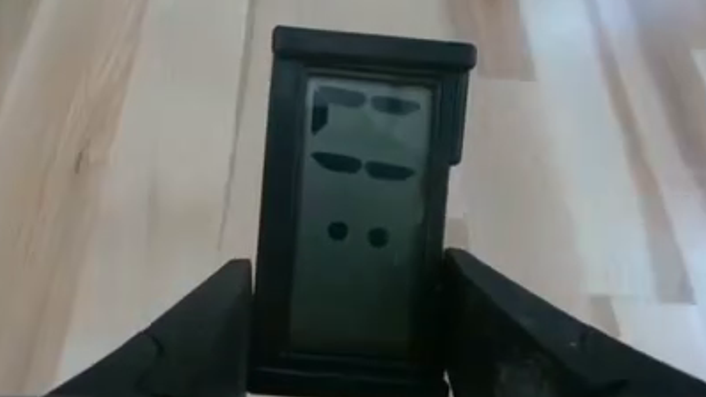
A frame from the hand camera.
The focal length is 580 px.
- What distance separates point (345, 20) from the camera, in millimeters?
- 261 mm
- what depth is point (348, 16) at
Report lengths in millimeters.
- 263 mm
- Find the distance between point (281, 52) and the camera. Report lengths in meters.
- 0.097 m
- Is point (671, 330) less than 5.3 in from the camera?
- No
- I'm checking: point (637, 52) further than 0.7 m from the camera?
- No
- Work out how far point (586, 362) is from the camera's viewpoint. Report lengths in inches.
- 2.7 in
